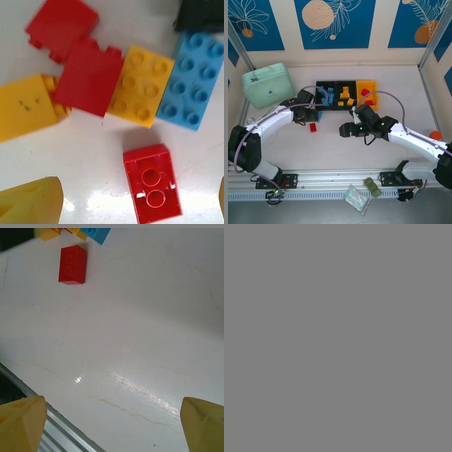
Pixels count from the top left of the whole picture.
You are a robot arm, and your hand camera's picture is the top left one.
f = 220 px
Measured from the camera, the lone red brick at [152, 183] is 15 cm away.
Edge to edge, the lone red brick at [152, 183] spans 3 cm.
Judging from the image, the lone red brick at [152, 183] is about 5 cm long.
